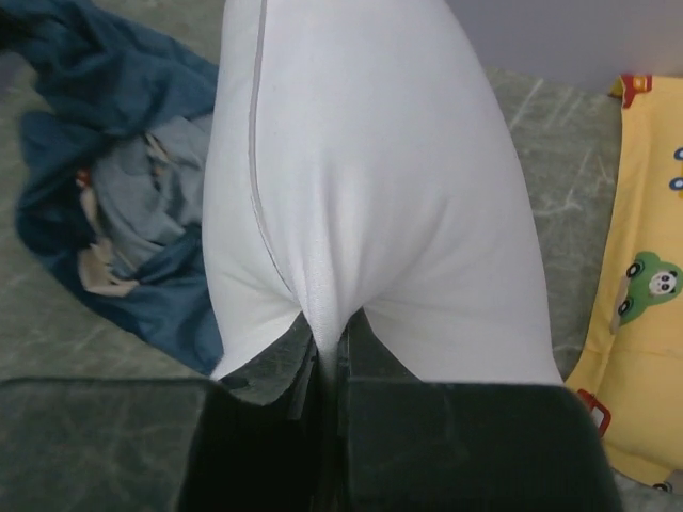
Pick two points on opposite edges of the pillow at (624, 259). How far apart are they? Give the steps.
Real size ~ 50.6 cm
Edges: (624, 77), (624, 473)
Size in pixels = 473 - 77 = 396 px
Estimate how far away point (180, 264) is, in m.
0.493
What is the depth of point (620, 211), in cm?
52.2
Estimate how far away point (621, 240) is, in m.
0.504
